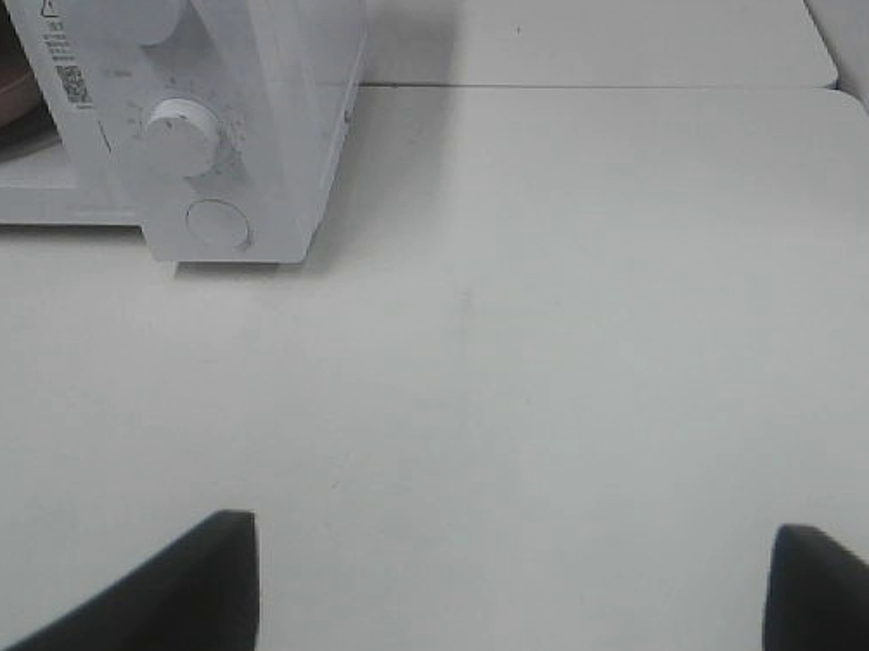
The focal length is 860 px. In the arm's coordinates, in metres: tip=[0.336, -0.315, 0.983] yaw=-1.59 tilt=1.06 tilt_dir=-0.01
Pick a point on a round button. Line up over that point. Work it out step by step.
Round button: at (139, 2)
Going straight down, the gripper lands: below the image
Offset right in the image ≈ -0.169 m
Offset up in the image ≈ 0.322 m
Image right, in the arm's axes = (cos(yaw), sin(yaw)) = (cos(-1.59), sin(-1.59)) = (-0.019, -1.000)
Image up, in the arm's axes = (-sin(yaw), cos(yaw)) = (1.000, -0.019)
Move = offset right × image right + offset up × image up = -0.169 × (-0.019, -1.000) + 0.322 × (1.000, -0.019) = (0.325, 0.163) m
New position = tip + move = (0.336, -0.315) + (0.325, 0.163) = (0.661, -0.152) m
Length of the move = √(0.325² + 0.163²) = 0.364 m
Already lined up (within 0.02 m)? 0.364 ≥ 0.02, so no
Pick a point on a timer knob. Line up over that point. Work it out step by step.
Timer knob: at (182, 134)
Going straight down, the gripper lands: below the image
Offset right in the image ≈ -0.168 m
Offset up in the image ≈ 0.317 m
Image right, in the arm's axes = (cos(yaw), sin(yaw)) = (cos(-1.59), sin(-1.59)) = (-0.019, -1.000)
Image up, in the arm's axes = (-sin(yaw), cos(yaw)) = (1.000, -0.019)
Move = offset right × image right + offset up × image up = -0.168 × (-0.019, -1.000) + 0.317 × (1.000, -0.019) = (0.320, 0.162) m
New position = tip + move = (0.336, -0.315) + (0.320, 0.162) = (0.656, -0.153) m
Length of the move = √(0.320² + 0.162²) = 0.359 m
Already lined up (within 0.02 m)? 0.359 ≥ 0.02, so no
